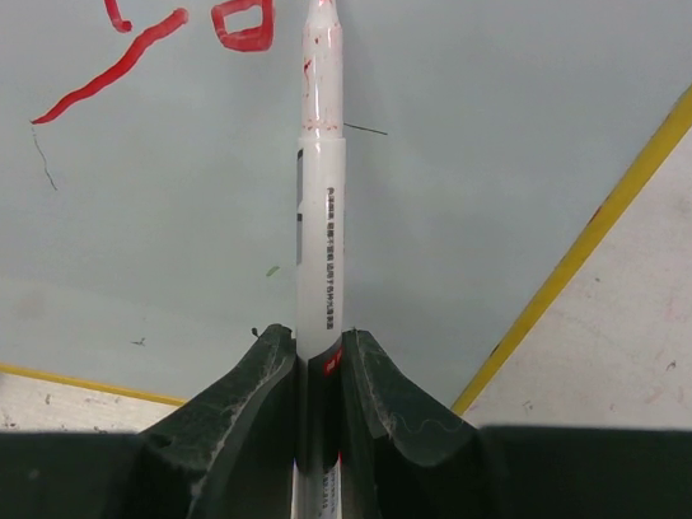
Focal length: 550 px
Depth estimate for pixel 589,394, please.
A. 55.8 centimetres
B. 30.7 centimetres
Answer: B
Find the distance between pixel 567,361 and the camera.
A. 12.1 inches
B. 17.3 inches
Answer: A
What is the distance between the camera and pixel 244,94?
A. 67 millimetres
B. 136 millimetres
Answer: B
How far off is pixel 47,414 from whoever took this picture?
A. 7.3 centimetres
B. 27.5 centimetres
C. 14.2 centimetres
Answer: B
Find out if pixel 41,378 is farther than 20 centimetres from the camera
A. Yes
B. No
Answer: A
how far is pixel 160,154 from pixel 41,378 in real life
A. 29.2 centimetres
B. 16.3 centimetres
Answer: B
